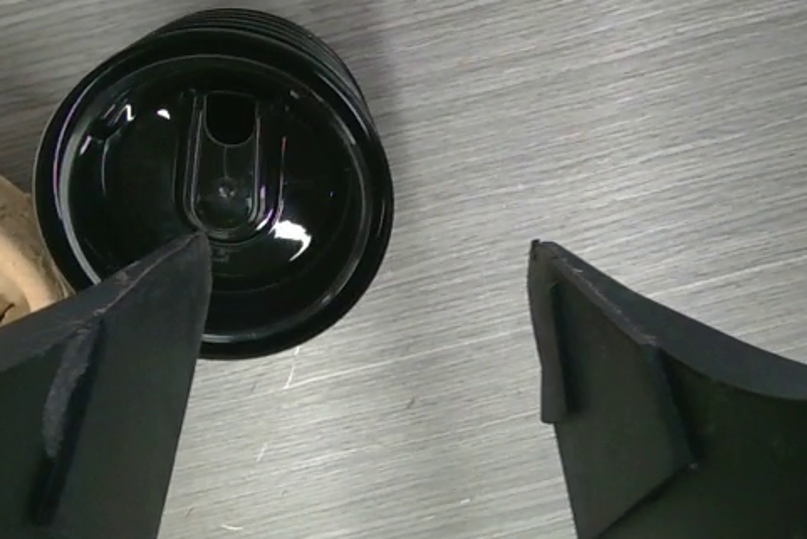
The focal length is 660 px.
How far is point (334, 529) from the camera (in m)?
0.28
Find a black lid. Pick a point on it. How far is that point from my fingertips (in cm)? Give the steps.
Where the fingertips would meet: pixel (366, 256), depth ~ 14.9 cm
Black lid: pixel (229, 128), depth ~ 17.4 cm
Ahead = object depth - fingertip depth = 17.4 - 14.9 = 2.5 cm
Right of the fingertips ~ -3.7 cm
Down from the fingertips ~ -3.1 cm
Distance = sqrt(ahead**2 + right**2 + down**2) = sqrt(2.5**2 + (-3.7)**2 + (-3.1)**2) = 5.4 cm
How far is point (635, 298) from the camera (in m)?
0.11
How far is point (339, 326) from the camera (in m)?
0.26
